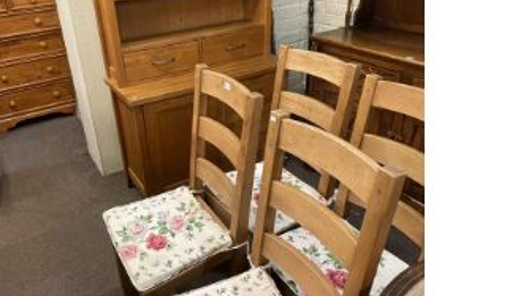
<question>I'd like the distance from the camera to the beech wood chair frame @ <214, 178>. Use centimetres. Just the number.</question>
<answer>147.9</answer>
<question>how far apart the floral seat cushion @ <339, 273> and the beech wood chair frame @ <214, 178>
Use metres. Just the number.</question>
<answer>0.476</answer>
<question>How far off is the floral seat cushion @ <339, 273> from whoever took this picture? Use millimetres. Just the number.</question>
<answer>1230</answer>
